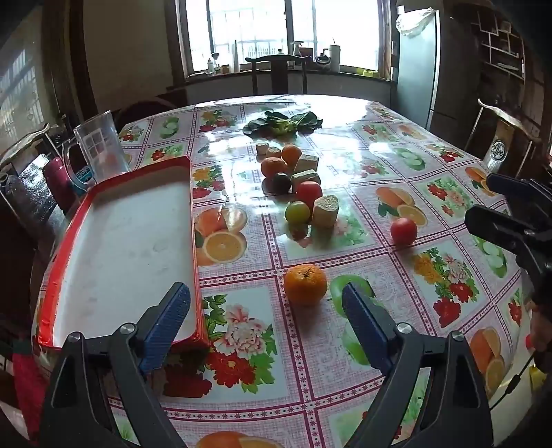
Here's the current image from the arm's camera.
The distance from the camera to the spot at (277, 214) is 25.3cm.
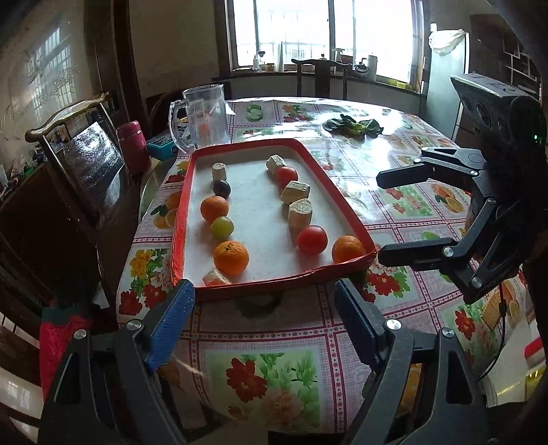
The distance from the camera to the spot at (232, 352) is 15.8cm.
